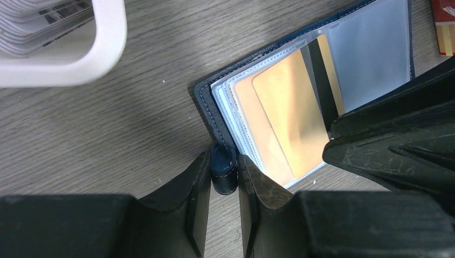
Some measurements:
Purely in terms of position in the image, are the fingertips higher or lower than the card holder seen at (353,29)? lower
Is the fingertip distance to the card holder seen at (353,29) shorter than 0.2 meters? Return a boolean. true
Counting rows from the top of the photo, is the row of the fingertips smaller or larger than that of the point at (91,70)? larger
